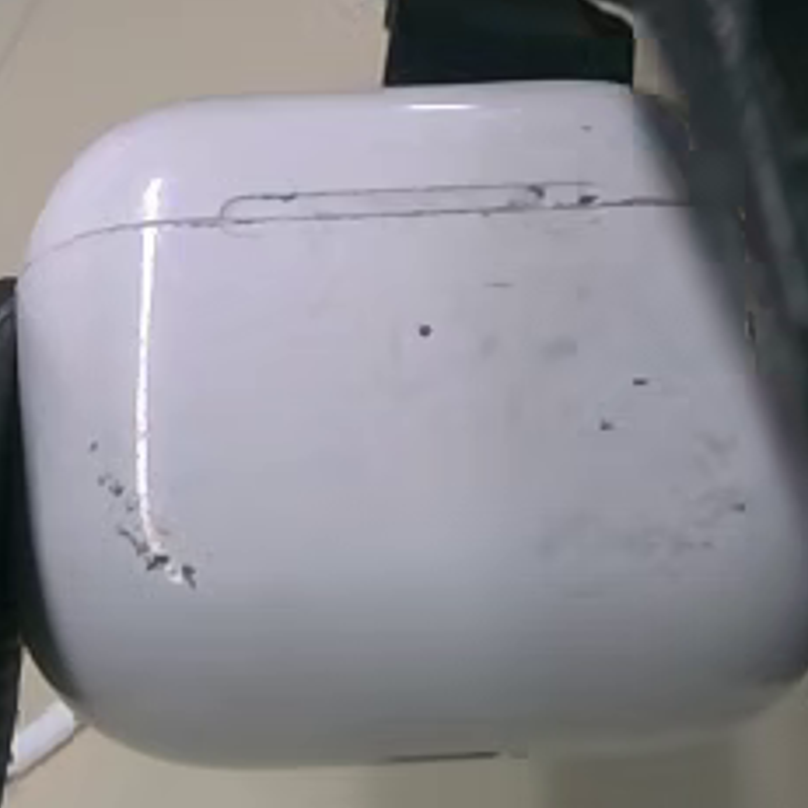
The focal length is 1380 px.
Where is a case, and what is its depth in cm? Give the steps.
Pixel: (421, 421)
Edges: (26, 449), (797, 400)
Size in pixels = √((797 - 26)² + (449 - 400)²) = 773 px
True size ≈ 4.5 cm
Distance = focal length × true size / size in pixels = 1380 × 4.5 / 773 = 8.0 cm
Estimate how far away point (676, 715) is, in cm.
7.8
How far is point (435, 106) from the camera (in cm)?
9.2
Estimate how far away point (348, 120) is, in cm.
9.1
